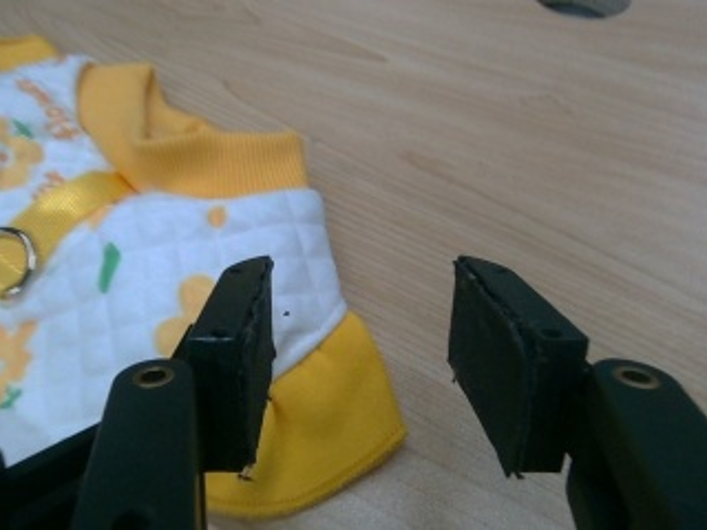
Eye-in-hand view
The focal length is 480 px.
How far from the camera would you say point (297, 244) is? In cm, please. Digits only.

13.9

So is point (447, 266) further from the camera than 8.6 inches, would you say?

Nope.

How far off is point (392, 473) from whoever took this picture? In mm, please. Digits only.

123

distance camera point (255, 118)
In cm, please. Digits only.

20.1

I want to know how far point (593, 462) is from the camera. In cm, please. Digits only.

6.8

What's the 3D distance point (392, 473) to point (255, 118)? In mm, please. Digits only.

148

